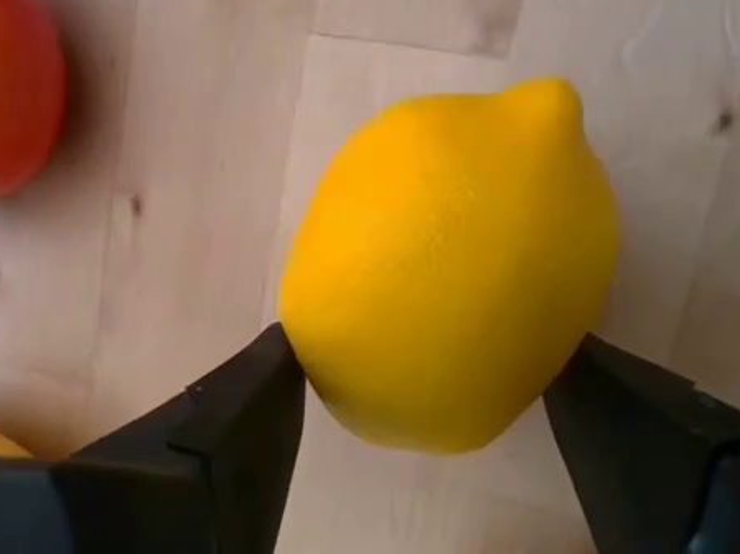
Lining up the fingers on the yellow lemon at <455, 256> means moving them 0.1 cm to the right and 3.1 cm up.
